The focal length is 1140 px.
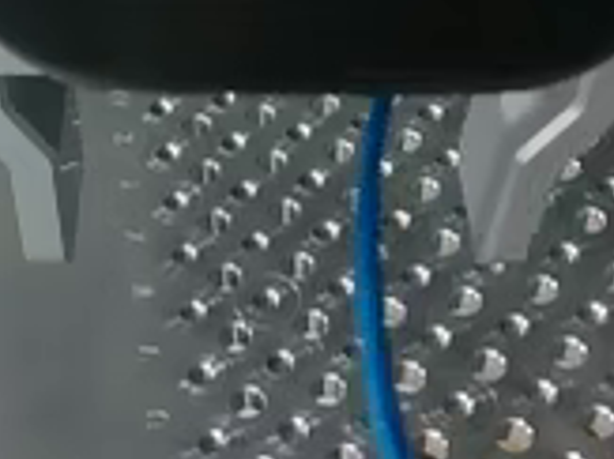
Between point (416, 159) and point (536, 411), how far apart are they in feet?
0.284

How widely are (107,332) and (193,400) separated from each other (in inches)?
1.26

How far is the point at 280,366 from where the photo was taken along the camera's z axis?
29.5cm

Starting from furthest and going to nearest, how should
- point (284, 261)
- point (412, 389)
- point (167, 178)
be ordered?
point (167, 178)
point (284, 261)
point (412, 389)

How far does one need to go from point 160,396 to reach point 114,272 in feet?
0.140

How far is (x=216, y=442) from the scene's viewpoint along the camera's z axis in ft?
0.922

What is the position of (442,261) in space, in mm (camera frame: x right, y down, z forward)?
(36, 8, 313)

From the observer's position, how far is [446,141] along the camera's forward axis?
342 mm

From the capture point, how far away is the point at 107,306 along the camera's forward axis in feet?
1.000

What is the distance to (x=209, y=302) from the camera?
0.305 meters

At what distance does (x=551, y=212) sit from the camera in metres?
0.322

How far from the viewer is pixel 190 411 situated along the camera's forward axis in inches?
11.19

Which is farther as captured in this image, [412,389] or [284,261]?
[284,261]

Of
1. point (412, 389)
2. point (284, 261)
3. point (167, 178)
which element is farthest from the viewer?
point (167, 178)

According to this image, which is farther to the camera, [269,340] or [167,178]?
[167,178]

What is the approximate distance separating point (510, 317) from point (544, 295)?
14 millimetres

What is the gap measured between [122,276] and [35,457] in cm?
5.7

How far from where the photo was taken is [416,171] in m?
0.334

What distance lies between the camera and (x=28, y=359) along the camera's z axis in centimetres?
29.5

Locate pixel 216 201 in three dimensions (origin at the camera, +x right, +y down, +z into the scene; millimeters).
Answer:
(-26, -8, 328)

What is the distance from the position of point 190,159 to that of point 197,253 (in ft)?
0.120

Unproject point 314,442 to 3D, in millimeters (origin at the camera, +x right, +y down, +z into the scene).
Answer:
(2, 51, 278)

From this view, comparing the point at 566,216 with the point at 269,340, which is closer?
the point at 269,340
